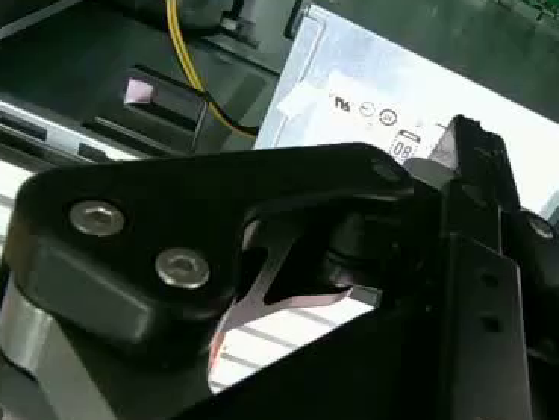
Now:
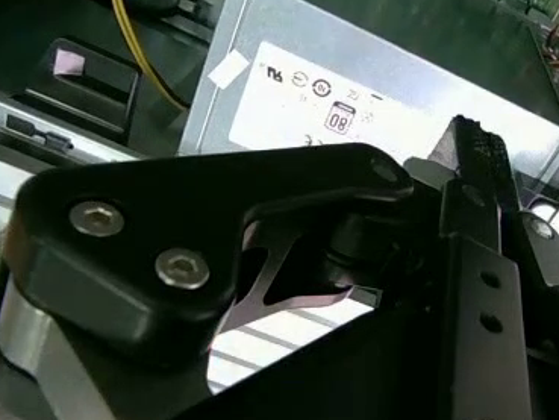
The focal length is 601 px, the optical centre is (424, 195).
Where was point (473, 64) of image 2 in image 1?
[532, 92]
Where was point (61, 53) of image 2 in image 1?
[132, 83]
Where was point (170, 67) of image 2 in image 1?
[217, 87]
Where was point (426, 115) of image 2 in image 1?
hidden
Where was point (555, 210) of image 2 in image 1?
out of view
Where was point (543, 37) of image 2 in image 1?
out of view
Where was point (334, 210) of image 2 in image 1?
on the gripper
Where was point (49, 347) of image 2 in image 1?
on the gripper
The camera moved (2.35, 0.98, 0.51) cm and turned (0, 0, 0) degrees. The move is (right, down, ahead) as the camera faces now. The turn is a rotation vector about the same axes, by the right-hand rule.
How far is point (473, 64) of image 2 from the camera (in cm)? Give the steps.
In image 1: (532, 92)
Lens distortion: small
Without the rotation = (532, 92) rotated by (0, 0, 0) degrees = (532, 92)
Disparity in x = 532 - 473 = 59 px
Pixels from centre = 532 - 424 = 108 px
Depth = (focal length * move right - pixels from centre * move ahead) / disparity = (601 * 2.35 - 108 * 0.51) / 59 = (1412.35 - 55.08) / 59 = 1357.27 / 59 = 23.0 cm
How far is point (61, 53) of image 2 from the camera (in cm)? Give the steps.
In image 1: (132, 83)
Lens distortion: small
Without the rotation = (132, 83) rotated by (0, 0, 0) degrees = (132, 83)
Disparity in x = 132 - 61 = 71 px
Pixels from centre = 132 - 424 = -292 px
Depth = (focal length * move right - pixels from centre * move ahead) / disparity = (601 * 2.35 - (-292) * 0.51) / 71 = (1412.35 - (-148.92)) / 71 = 1561.27 / 71 = 22.0 cm
